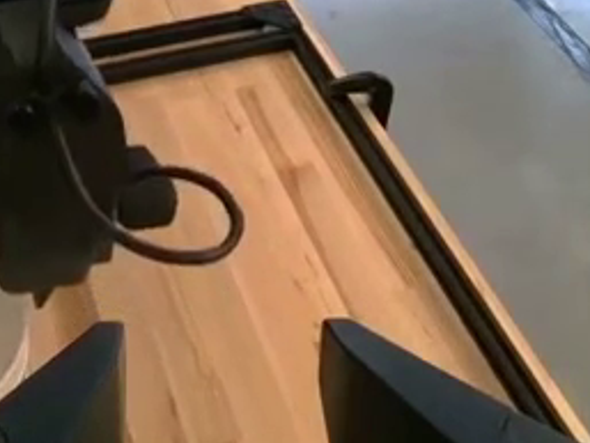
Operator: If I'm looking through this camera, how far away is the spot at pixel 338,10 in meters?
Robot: 2.588
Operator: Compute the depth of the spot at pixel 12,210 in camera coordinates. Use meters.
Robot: 0.313
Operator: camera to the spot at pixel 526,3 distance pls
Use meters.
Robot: 2.692
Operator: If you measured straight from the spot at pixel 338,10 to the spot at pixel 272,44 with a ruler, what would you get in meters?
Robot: 1.704
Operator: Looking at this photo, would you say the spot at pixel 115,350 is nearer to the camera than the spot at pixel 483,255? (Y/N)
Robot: Y
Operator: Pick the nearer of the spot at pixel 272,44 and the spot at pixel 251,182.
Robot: spot at pixel 251,182
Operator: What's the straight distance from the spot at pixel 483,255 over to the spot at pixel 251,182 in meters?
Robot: 1.232
